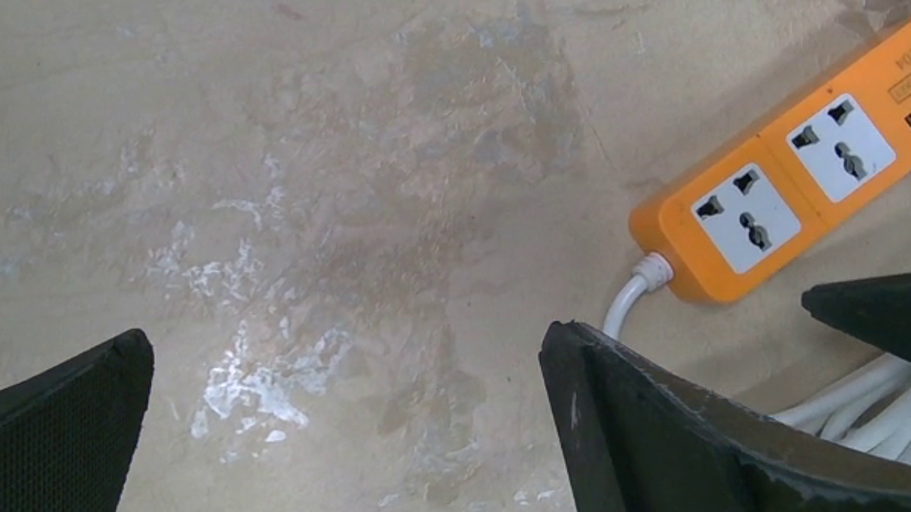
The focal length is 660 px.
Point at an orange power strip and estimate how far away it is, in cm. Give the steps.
Location: (732, 220)
Opposite edges: (786, 104), (860, 206)
Apparent size = sqrt((860 - 786)**2 + (206 - 104)**2) = 126 px
Real size ~ 5.1 cm
Distance = focal length * real size / apparent size = 660 * 5.1 / 126 = 26.7 cm
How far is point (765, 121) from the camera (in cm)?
27.9
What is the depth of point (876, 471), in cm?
7.1
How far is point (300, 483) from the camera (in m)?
0.279
